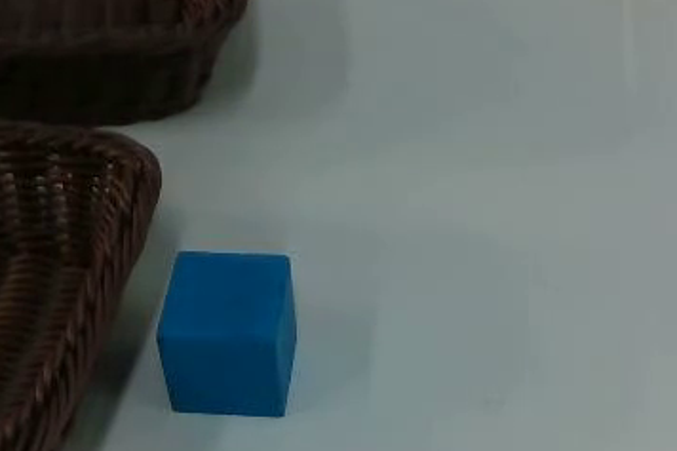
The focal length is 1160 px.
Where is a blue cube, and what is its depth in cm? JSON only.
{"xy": [225, 333], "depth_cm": 46.0}
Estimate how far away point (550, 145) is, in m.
0.60
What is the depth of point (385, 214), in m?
0.57
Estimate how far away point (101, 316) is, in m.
0.46
